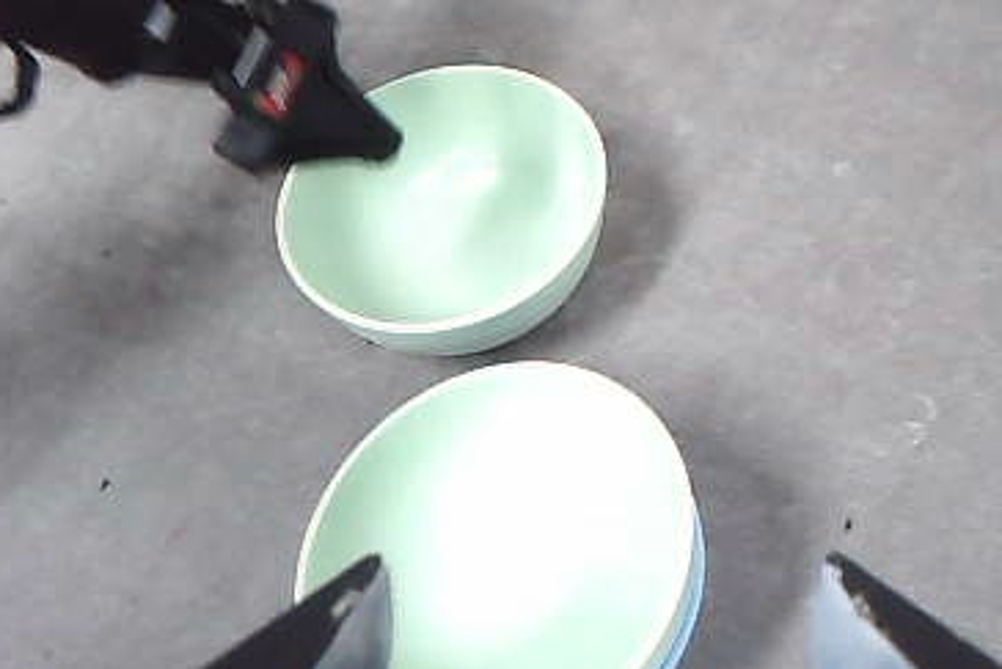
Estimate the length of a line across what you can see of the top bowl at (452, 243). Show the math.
Physical size ≈ 12.9 cm
Opposite edges: (343, 317), (568, 99)
Size in the image = √((568 - 343)² + (317 - 99)²) = 313 px
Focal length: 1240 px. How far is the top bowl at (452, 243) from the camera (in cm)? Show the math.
Depth = focal length · physical size / size in the image = 1240 · 12.9 / 313 = 51.1 cm
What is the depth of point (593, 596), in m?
0.43
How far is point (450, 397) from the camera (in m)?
0.44
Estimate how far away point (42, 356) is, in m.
0.55
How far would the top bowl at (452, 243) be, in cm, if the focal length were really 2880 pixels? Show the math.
Depth = focal length · physical size / size in the image = 2880 · 12.9 / 313 = 118.7 cm
